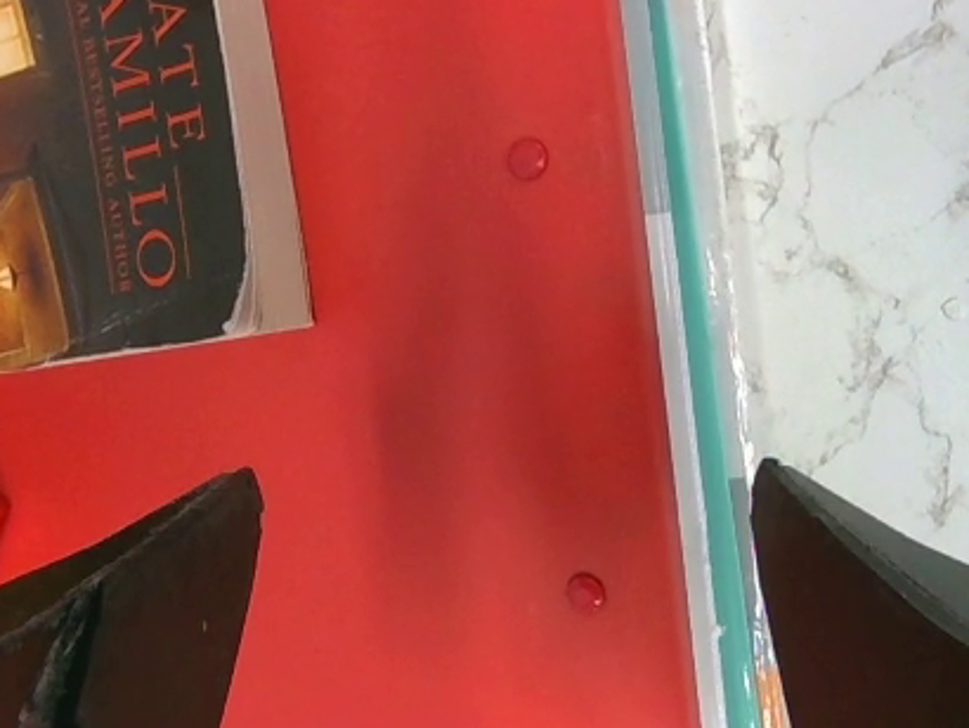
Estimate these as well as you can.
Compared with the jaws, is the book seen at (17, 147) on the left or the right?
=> Left, no doubt.
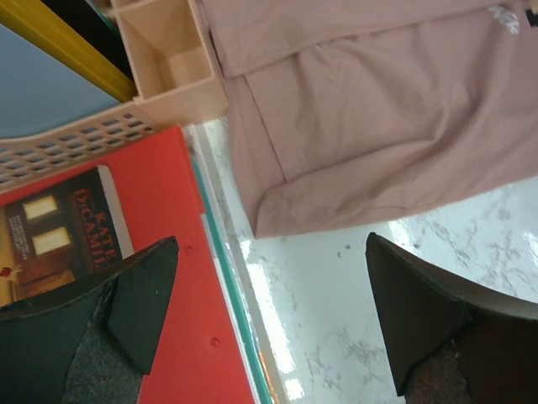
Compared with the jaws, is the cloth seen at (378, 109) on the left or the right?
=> Right, no doubt.
